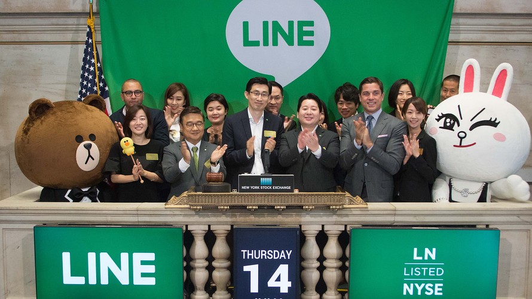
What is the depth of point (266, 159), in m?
4.352
